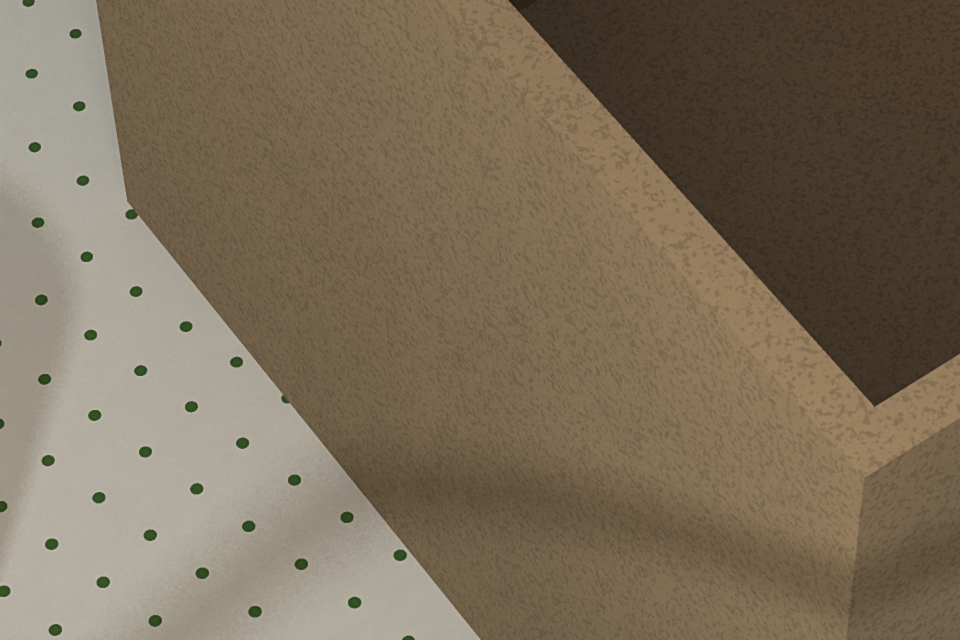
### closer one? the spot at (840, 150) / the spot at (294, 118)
spot at (294, 118)

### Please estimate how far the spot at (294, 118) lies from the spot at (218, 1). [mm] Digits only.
29

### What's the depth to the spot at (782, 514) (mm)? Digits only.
708

